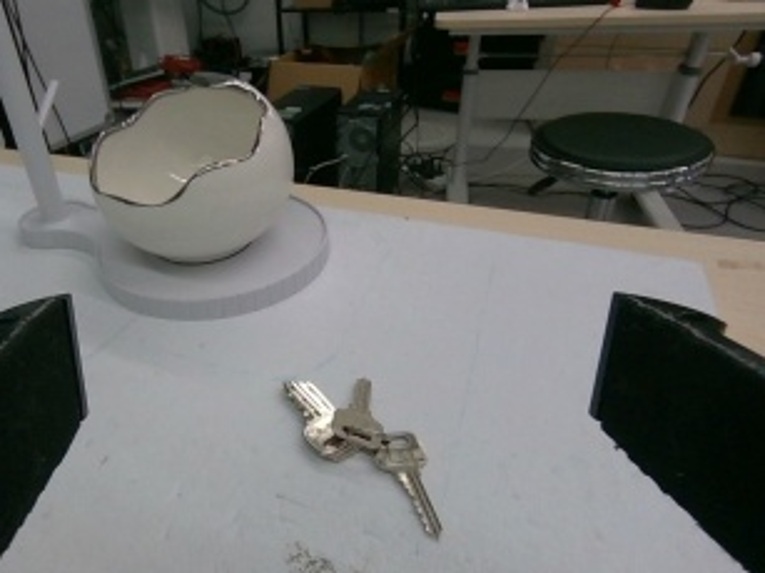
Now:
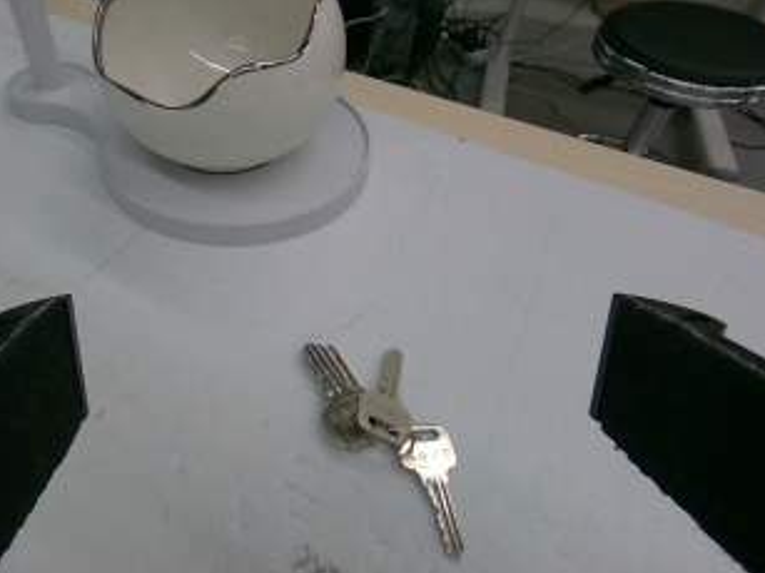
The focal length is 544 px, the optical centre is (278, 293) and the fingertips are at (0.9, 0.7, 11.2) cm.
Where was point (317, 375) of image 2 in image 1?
[296, 406]
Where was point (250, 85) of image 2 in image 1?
[216, 180]
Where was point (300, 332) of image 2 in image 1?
[279, 376]
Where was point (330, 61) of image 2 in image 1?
[280, 162]
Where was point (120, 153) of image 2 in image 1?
[116, 259]
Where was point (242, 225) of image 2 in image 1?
[222, 297]
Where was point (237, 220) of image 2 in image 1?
[217, 294]
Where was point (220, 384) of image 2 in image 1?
[211, 424]
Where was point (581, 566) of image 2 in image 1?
[553, 530]
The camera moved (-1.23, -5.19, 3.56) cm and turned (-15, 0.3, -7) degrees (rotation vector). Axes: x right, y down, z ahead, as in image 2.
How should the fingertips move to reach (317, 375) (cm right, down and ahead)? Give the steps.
In image 1: (296, 406)
Lens distortion: small
Without the rotation = (296, 406) rotated by (15, -0.3, 7) degrees = (288, 263)
Disparity in y = 263 - 375 = -112 px
Pixels from centre = 263 - 293 = -30 px
Depth = (focal length * move down - pixels from centre * move ahead) / disparity = (544 * (-5.19) - (-30) * 3.56) / (-112) = (-2823.36 - (-106.8)) / (-112) = -2716.56 / (-112) = 24.3 cm
Right of the camera = (x - centre x) * depth / focal length = (317 - 278) * 24.3 / 544 = 1.7 cm
Down from the camera = (y - centre y) * depth / focal length = (375 - 293) * 24.3 / 544 = 3.7 cm
From the fingertips = (right, down, depth) - fingertips = (1.7, 3.7, 24.3) - (0.9, 0.7, 11.2) = (0.8, 3.0, 13.1) cm
Between the fingers? no
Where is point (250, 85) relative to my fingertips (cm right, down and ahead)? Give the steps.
In image 1: (216, 180)
Lens distortion: small
Without the rotation = (216, 180) rotated by (15, -0.3, 7) degrees = (232, 11)
Disparity in y = 11 - 85 = -74 px
Pixels from centre = 11 - 293 = -282 px
Depth = (focal length * move down - pixels from centre * move ahead) / disparity = (544 * (-5.19) - (-282) * 3.56) / (-74) = (-2823.36 - (-1003.92)) / (-74) = -1819.44 / (-74) = 24.6 cm
Right of the camera = (x - centre x) * depth / focal length = (250 - 278) * 24.6 / 544 = -1.3 cm
Down from the camera = (y - centre y) * depth / focal length = (85 - 293) * 24.6 / 544 = -9.4 cm
From the fingertips = (right, down, depth) - fingertips = (-1.3, -9.4, 24.6) - (0.9, 0.7, 11.2) = (-2.2, -10.1, 13.4) cm
Between the fingers? no
